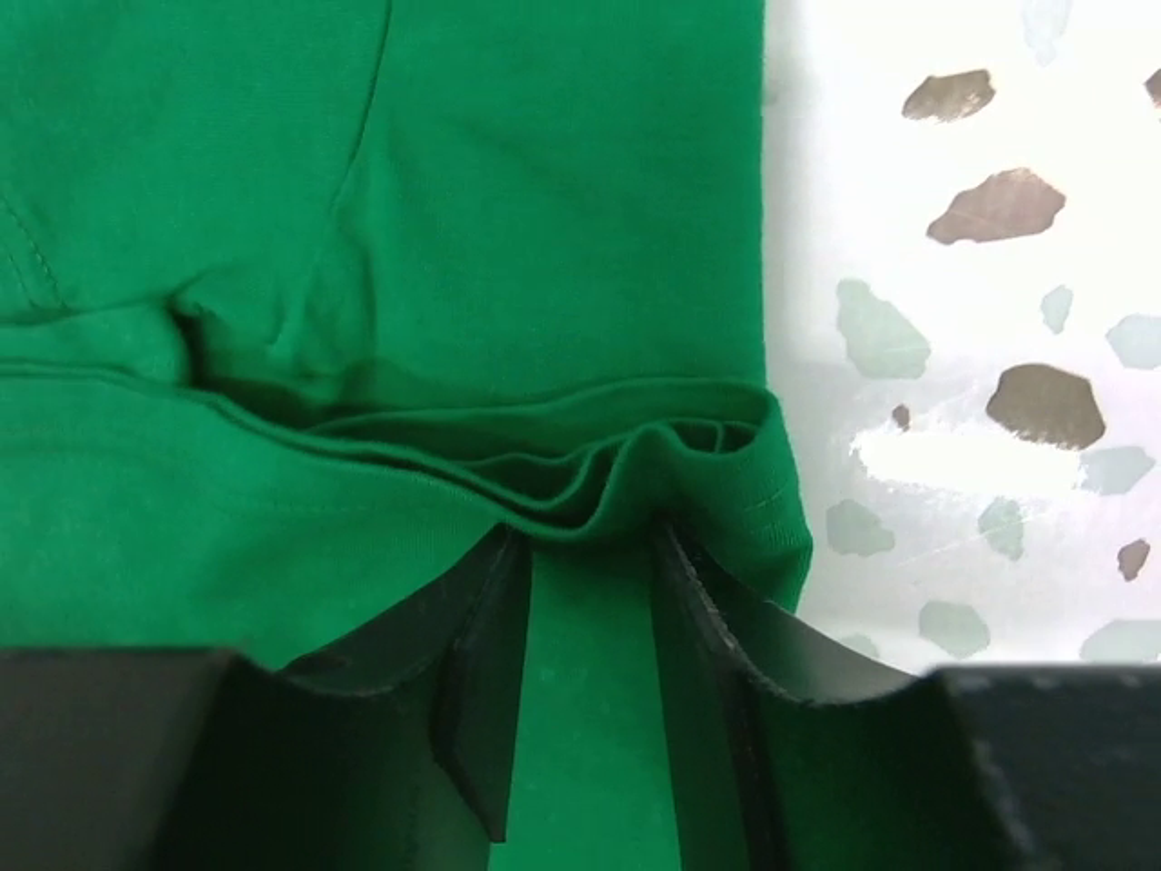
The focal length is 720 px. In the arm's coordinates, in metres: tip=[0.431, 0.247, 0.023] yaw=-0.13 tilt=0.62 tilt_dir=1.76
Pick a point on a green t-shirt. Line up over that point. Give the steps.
Green t-shirt: pixel (376, 280)
Where the gripper would land: (588, 532)
Offset right in the picture: about -0.043 m
Offset up in the picture: about 0.051 m
Picture right, in the arm's axes = (cos(yaw), sin(yaw)) = (cos(-0.13), sin(-0.13)) = (0.992, -0.130)
Picture up, in the arm's axes = (-sin(yaw), cos(yaw)) = (0.130, 0.992)
Move = offset right * picture right + offset up * picture up = -0.043 * (0.992, -0.130) + 0.051 * (0.130, 0.992) = (-0.036, 0.056) m
Goal = tip + move = (0.431, 0.247) + (-0.036, 0.056) = (0.395, 0.303) m
Distance to move = sqrt((-0.036)^2 + 0.056^2) = 0.067 m
Lined up to begin with (within 0.02 m)? 0.067 >= 0.02, so no
